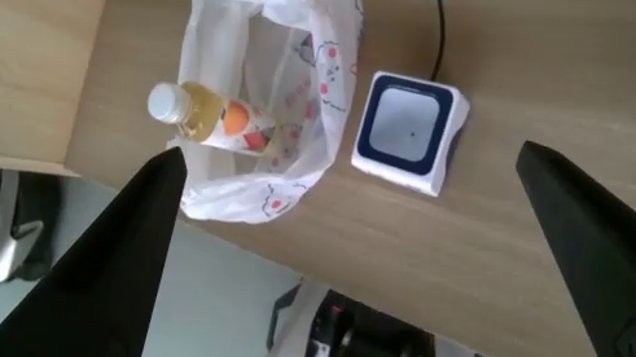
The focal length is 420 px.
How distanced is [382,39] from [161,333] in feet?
4.939

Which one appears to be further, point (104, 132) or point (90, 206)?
point (90, 206)

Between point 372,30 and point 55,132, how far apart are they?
0.595 m

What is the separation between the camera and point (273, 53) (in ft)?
1.920

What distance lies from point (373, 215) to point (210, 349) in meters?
1.251

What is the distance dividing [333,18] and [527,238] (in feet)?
1.028

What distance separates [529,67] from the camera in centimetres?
44.8

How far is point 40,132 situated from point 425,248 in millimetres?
678

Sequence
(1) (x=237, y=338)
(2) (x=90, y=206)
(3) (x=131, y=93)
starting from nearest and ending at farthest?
(3) (x=131, y=93)
(1) (x=237, y=338)
(2) (x=90, y=206)

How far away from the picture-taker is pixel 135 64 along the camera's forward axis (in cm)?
71.9

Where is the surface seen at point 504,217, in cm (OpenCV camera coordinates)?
(19.4, 4.1, 44.4)

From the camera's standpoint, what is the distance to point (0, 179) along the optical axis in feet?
5.561

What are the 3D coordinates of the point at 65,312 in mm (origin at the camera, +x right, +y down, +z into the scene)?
(-43, 23, 71)

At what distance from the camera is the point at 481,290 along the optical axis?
0.448 metres

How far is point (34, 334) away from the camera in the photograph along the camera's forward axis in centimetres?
6.7

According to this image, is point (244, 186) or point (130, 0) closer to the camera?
point (244, 186)

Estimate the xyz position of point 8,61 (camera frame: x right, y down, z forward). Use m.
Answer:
(-0.490, -0.186, 0.663)

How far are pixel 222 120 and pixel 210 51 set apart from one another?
0.139 metres

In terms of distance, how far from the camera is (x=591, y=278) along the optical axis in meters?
0.089

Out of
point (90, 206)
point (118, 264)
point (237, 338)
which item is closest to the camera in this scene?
point (118, 264)

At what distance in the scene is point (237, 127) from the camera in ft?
1.636

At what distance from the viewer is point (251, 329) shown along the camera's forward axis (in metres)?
1.458

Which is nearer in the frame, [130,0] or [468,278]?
[468,278]
